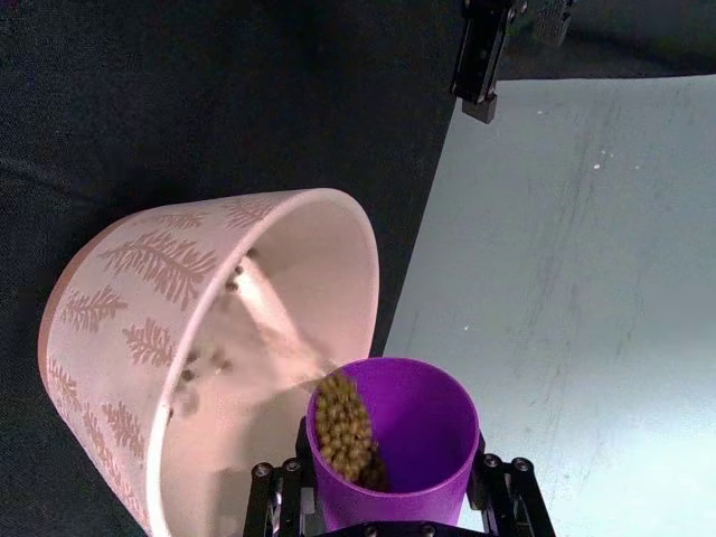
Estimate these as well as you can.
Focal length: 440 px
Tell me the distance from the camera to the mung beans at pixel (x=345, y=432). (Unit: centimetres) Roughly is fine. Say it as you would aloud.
sixteen centimetres
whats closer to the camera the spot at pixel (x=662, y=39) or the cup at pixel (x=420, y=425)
the cup at pixel (x=420, y=425)
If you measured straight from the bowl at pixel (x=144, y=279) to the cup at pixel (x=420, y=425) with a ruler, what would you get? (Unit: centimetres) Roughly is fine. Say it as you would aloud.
eleven centimetres
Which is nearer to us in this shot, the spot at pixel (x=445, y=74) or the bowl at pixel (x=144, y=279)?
the bowl at pixel (x=144, y=279)
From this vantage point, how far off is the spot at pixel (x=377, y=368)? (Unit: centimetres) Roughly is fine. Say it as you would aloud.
sixteen centimetres
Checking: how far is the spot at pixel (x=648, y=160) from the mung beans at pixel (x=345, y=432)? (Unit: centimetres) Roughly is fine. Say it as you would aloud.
seventy-seven centimetres
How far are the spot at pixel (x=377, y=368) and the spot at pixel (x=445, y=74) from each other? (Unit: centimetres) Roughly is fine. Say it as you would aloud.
forty centimetres
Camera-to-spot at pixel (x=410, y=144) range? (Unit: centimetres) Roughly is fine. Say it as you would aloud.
forty-three centimetres
